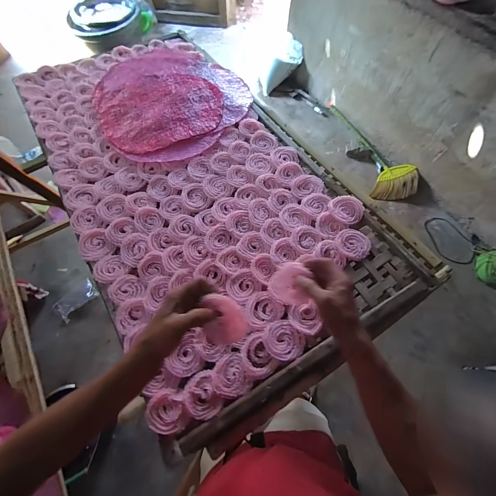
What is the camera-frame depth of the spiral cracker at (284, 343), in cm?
48.8
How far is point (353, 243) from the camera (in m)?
0.559
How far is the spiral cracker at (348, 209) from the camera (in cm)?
59.7
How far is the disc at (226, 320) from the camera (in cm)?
34.9
